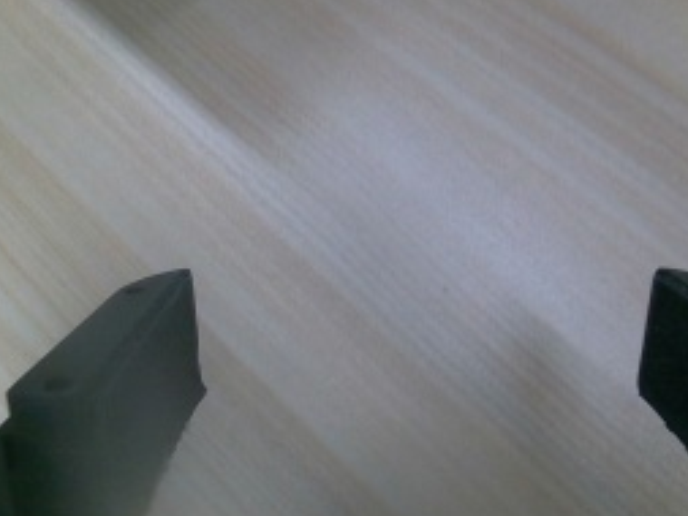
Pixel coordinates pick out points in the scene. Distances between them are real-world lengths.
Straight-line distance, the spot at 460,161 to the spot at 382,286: four centimetres.
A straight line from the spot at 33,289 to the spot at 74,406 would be ten centimetres long.
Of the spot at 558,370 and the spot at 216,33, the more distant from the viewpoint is the spot at 216,33.
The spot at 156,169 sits fifteen centimetres from the camera.
